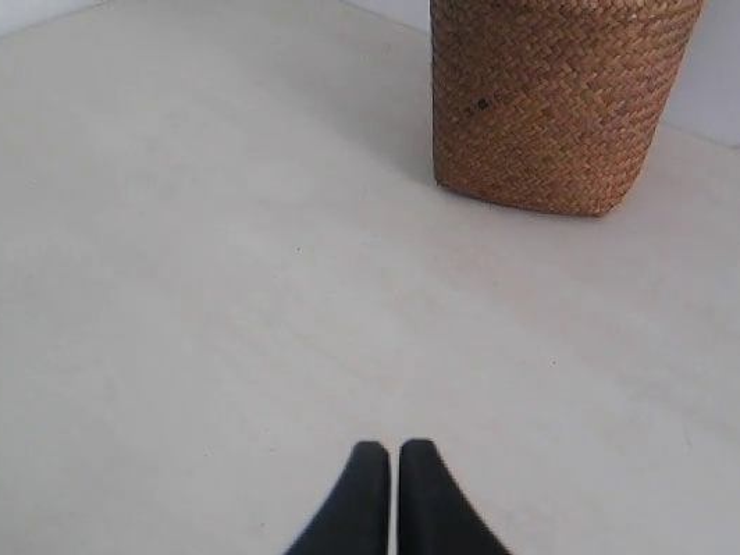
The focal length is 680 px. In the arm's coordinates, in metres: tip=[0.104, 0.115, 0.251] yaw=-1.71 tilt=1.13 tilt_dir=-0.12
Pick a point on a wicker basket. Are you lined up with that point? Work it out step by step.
Wicker basket: pixel (557, 96)
Going straight down, the gripper lands: below the image
Gap right in the image ≈ 0.111 m
Gap up in the image ≈ 0.388 m
Image right, in the arm's axes = (cos(yaw), sin(yaw)) = (cos(-1.71), sin(-1.71)) = (-0.139, -0.990)
Image up, in the arm's axes = (-sin(yaw), cos(yaw)) = (0.990, -0.139)
Move = gap right × image right + gap up × image up = 0.111 × (-0.139, -0.990) + 0.388 × (0.990, -0.139) = (0.369, -0.164) m
New position = tip + move = (0.104, 0.115) + (0.369, -0.164) = (0.473, -0.049) m
Distance to move = √(0.369² + (-0.164)²) = 0.404 m
Lined up (within 0.02 m)? 0.404 ≥ 0.02, so no
